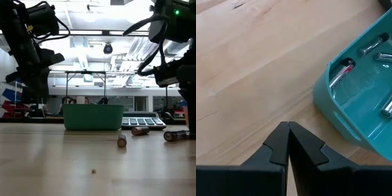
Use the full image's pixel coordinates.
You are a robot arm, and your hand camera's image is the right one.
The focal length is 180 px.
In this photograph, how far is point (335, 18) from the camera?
231mm

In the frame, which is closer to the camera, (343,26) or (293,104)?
(293,104)

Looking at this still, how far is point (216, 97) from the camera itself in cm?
17.8

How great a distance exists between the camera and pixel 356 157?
0.206 meters

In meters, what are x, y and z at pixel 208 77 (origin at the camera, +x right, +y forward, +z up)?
(-0.091, 0.179, 0.022)

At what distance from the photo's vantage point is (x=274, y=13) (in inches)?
8.30

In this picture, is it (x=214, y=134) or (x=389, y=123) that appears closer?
(x=214, y=134)

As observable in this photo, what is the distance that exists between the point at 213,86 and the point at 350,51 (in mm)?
163

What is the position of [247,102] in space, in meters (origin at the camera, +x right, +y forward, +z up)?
(-0.050, 0.185, -0.004)

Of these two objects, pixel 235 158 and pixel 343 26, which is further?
pixel 343 26

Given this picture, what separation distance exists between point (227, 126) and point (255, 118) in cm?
3.0

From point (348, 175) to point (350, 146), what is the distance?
177 mm

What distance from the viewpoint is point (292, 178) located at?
184 mm

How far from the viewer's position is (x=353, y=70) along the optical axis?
0.724 feet

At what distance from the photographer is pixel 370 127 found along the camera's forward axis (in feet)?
0.696

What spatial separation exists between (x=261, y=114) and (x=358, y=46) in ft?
0.467

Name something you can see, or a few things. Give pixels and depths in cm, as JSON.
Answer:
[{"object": "teal tray", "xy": [337, 117], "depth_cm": 15.9}]

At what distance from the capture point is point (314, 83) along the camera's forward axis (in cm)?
20.9
